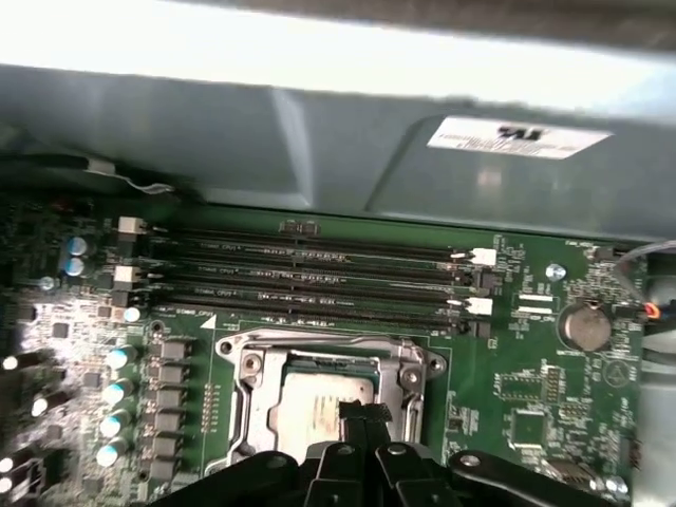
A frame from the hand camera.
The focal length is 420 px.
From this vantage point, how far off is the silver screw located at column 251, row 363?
18 centimetres
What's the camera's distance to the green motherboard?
19 centimetres
